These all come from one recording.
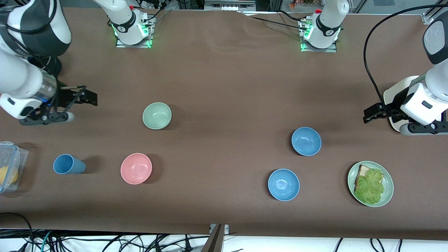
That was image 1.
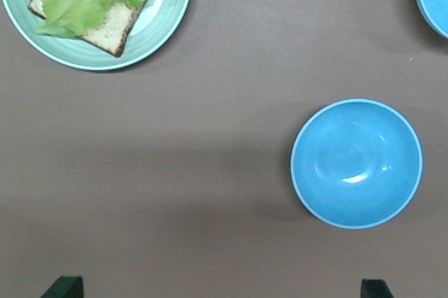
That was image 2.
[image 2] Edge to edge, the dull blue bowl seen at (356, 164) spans 5.3 in.
